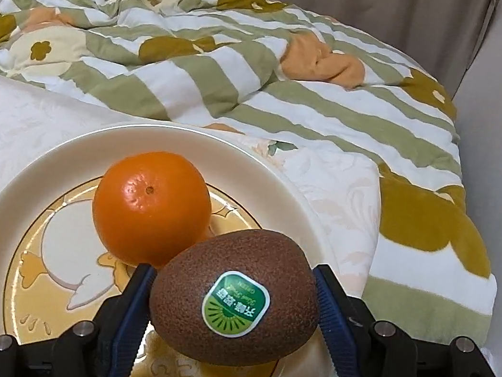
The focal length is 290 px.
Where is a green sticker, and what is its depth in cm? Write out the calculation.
Position in the image: (235, 304)
Edge pixels: (209, 289), (258, 322)
Size in pixels = sqrt((258 - 209)^2 + (322 - 289)^2) = 59 px
True size: about 1.8 cm
Depth = focal length * true size / size in pixels = 290 * 1.8 / 59 = 8.8 cm
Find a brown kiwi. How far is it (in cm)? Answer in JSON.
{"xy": [197, 315], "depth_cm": 8.6}
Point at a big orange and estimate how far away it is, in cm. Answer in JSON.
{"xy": [152, 198], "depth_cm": 12.2}
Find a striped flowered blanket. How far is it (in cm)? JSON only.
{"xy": [126, 53], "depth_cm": 58.8}
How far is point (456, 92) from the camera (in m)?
0.84
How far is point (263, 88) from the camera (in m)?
0.59
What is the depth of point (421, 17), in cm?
82.8
